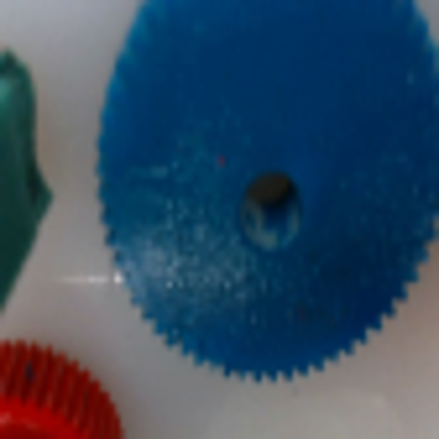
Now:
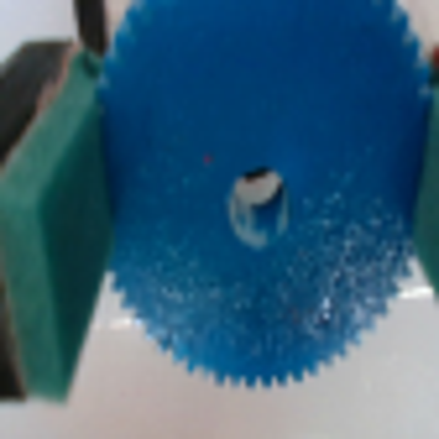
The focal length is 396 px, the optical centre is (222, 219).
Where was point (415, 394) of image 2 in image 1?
out of view
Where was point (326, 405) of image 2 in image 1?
out of view
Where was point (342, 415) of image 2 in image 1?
out of view
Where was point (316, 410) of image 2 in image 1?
out of view
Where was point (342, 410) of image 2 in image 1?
out of view
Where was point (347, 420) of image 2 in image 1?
out of view
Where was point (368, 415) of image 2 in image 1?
out of view
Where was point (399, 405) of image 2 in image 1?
out of view
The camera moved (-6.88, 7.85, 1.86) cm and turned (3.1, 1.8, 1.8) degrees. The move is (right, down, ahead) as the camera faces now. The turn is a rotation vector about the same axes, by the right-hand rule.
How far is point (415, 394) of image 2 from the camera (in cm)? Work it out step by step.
Same point in image 1: out of view, so can't triangulate
Depth by eye ≈ 34.0 cm
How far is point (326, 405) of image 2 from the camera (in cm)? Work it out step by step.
Same point in image 1: out of view, so can't triangulate
Depth by eye ≈ 34.1 cm
